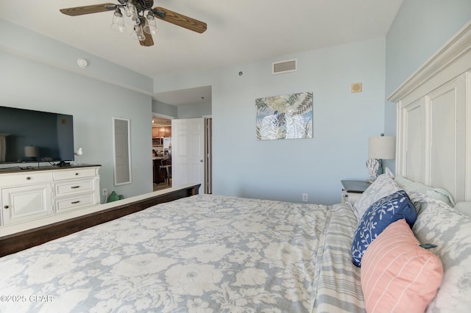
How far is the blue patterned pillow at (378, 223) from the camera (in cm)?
94.1
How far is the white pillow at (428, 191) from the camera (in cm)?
121.5
